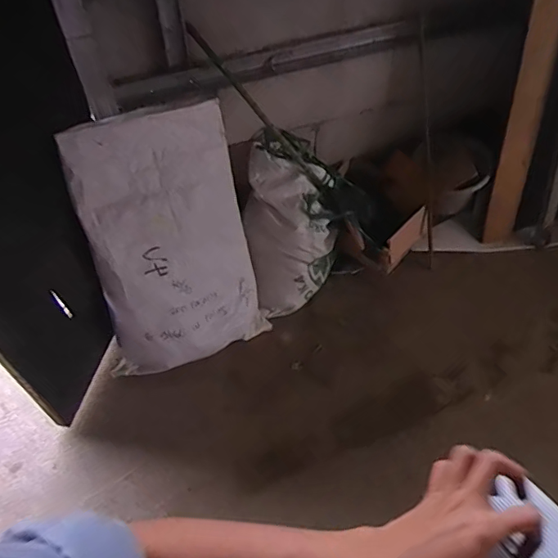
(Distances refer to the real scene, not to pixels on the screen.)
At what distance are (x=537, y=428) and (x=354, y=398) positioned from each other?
0.495m

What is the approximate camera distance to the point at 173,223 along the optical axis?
51.36 inches

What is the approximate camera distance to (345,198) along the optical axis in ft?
5.368

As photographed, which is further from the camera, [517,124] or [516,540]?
[517,124]

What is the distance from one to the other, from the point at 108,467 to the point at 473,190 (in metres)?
1.438

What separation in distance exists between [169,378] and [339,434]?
20.78 inches

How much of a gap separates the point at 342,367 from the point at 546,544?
44.24 inches

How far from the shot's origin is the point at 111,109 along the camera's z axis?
1.397 metres

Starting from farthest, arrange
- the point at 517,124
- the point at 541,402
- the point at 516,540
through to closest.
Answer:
the point at 517,124 → the point at 541,402 → the point at 516,540

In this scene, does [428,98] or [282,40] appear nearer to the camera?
[282,40]

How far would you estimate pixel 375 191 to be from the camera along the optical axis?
1656 mm

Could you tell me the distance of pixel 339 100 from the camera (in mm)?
1602

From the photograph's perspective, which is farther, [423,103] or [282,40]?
[423,103]

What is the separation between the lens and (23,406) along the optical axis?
1479 millimetres

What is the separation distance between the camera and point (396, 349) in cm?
150.1

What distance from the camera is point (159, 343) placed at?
144.3 centimetres

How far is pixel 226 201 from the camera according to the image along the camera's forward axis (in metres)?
1.373

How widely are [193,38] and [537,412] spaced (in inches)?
54.47

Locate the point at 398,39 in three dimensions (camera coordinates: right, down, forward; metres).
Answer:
(0.379, -0.757, 1.576)

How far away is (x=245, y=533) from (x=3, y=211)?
3.260ft

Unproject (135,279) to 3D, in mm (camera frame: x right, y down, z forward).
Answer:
(-389, 1, 1348)

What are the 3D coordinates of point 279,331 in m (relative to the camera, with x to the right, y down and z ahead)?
(0.001, 0.165, 1.555)

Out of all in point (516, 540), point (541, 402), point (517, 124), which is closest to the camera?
point (516, 540)
